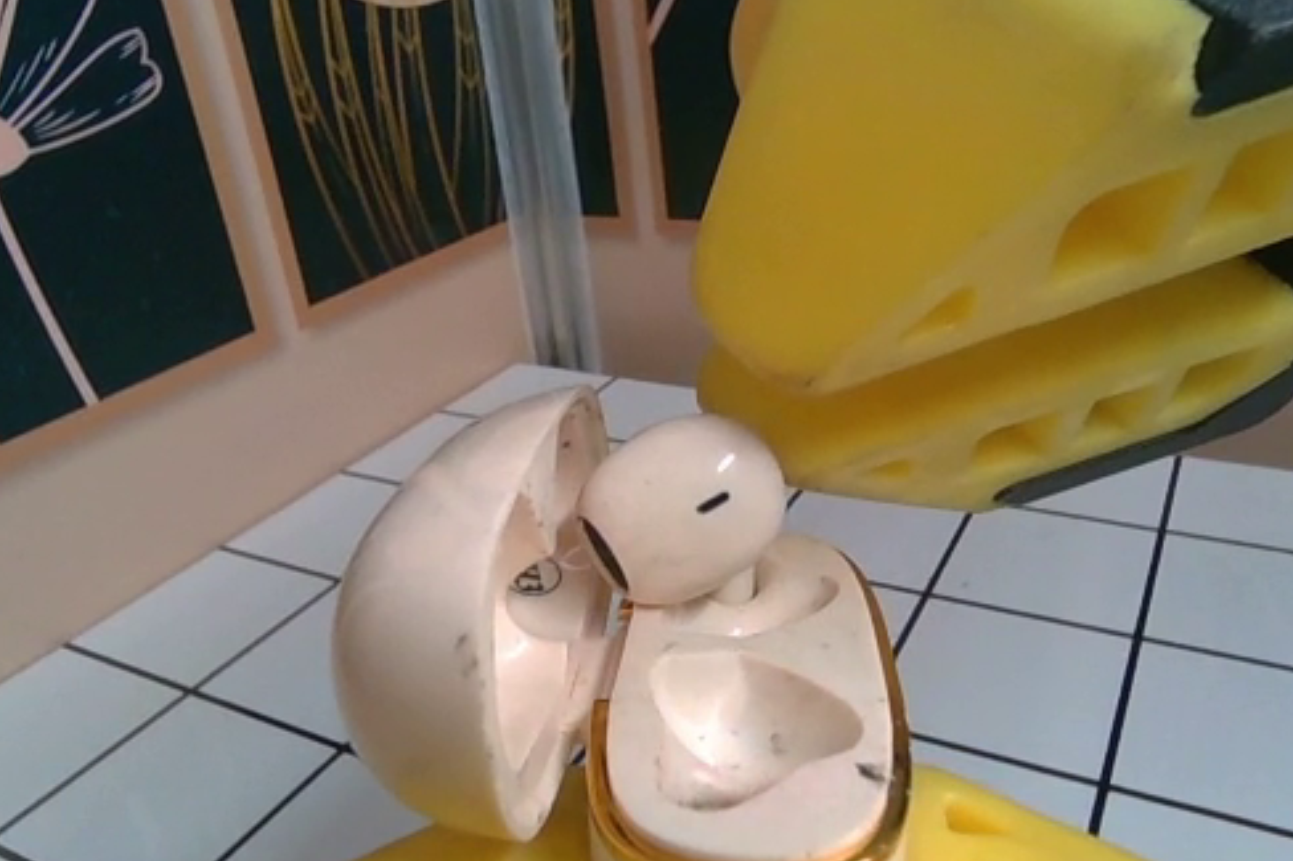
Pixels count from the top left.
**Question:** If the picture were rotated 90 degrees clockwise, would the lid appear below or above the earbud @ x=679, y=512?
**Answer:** Above.

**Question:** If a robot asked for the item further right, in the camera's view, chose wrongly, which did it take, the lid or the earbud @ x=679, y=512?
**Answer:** The lid.

